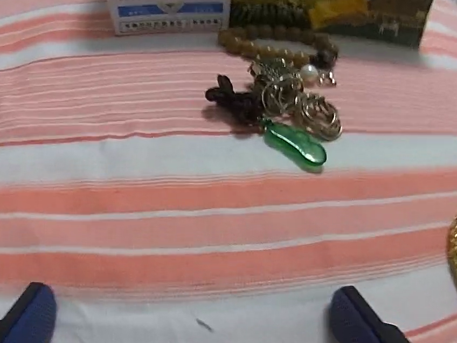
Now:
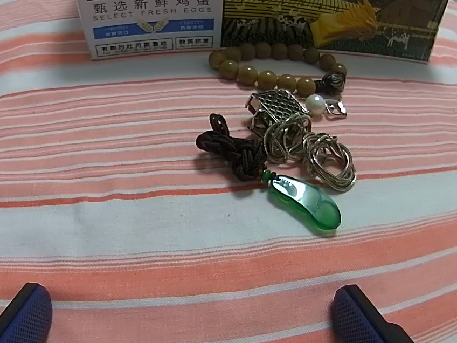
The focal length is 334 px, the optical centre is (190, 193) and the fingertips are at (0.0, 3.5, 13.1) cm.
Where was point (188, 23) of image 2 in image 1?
[200, 6]
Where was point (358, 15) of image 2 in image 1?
[351, 4]
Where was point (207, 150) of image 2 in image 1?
[214, 101]
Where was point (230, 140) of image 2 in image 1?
[234, 93]
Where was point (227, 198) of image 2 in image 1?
[230, 139]
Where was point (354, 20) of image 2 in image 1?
[347, 8]
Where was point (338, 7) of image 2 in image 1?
out of view
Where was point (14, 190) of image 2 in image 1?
[47, 130]
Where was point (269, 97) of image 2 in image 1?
[268, 64]
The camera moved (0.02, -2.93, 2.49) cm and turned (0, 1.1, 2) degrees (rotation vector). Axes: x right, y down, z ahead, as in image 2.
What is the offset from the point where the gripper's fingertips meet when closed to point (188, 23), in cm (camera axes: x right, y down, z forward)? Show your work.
Same point in image 1: (200, 6)
Lens distortion: too large to triangulate
Estimated depth ≈ 18.8 cm
Right of the camera ≈ -0.1 cm
Down from the camera ≈ -10.5 cm
Offset = (right, down, depth) - fingertips = (-0.1, -10.5, 18.8) - (0.0, 3.5, 13.1) = (-0.1, -14.0, 5.7) cm
Would the fingertips close on that exact spot? no
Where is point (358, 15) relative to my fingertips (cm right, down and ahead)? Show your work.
Same point in image 1: (351, 4)
Lens distortion: too large to triangulate
Estimated depth ≈ 18.5 cm
Right of the camera ≈ 11.6 cm
Down from the camera ≈ -12.2 cm
Offset = (right, down, depth) - fingertips = (11.6, -12.2, 18.5) - (0.0, 3.5, 13.1) = (11.6, -15.7, 5.4) cm
Would the fingertips close on that exact spot? no
